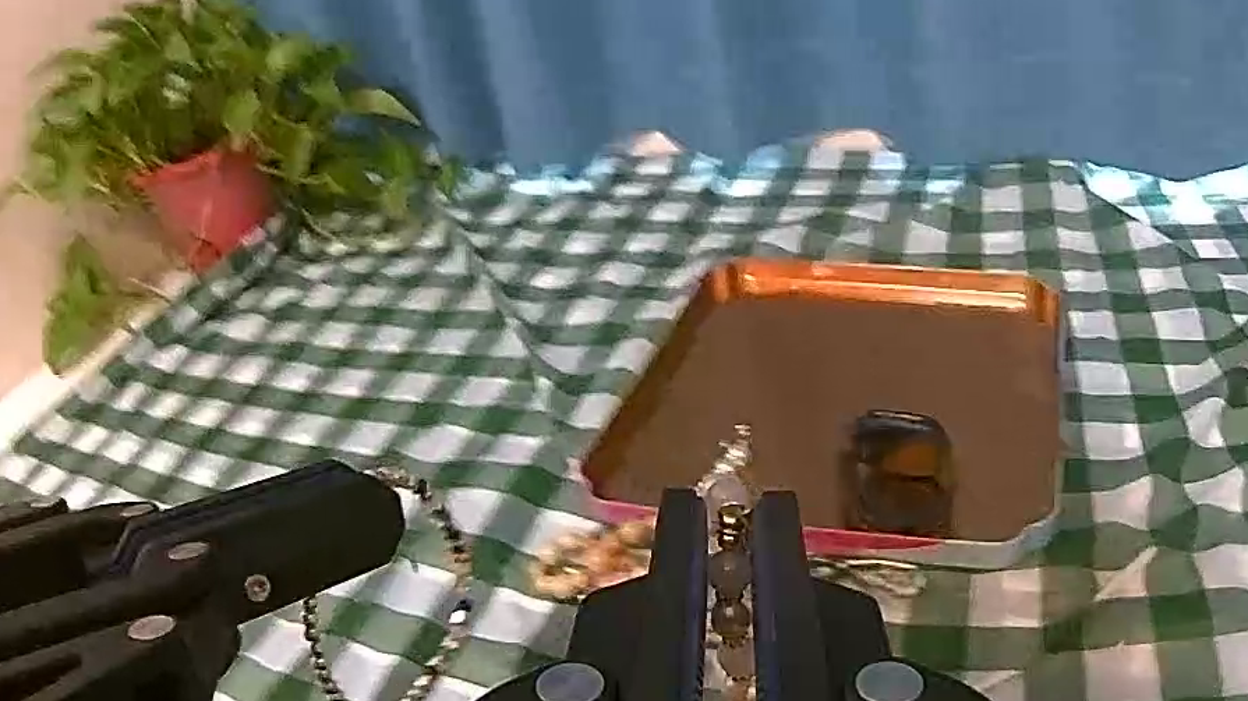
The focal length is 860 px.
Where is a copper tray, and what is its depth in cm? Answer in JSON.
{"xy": [791, 350], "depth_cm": 55.2}
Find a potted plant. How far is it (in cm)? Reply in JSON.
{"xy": [202, 117], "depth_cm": 70.7}
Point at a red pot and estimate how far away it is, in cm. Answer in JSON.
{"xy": [211, 199], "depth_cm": 71.3}
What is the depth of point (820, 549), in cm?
38.9
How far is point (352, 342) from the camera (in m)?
0.640
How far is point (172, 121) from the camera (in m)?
0.696
